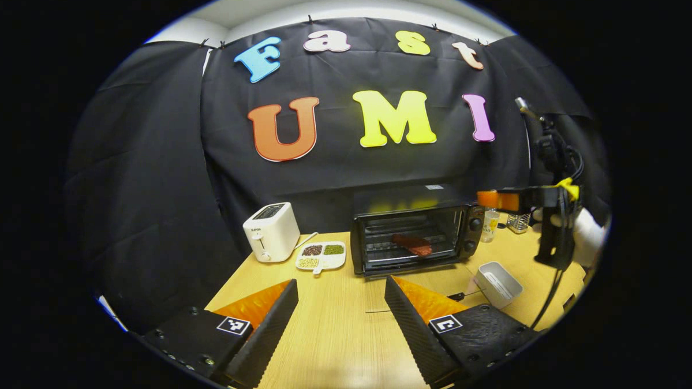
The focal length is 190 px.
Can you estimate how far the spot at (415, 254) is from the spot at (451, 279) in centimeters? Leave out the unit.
12.8
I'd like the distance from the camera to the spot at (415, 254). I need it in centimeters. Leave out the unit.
42.8
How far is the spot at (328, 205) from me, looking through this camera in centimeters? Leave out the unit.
73.6
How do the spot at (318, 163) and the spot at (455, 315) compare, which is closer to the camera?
spot at (455, 315)
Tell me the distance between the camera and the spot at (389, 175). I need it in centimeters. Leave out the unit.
72.4
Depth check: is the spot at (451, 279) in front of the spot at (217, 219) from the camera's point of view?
Yep.
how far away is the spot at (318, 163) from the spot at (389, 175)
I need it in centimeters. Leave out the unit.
29.0
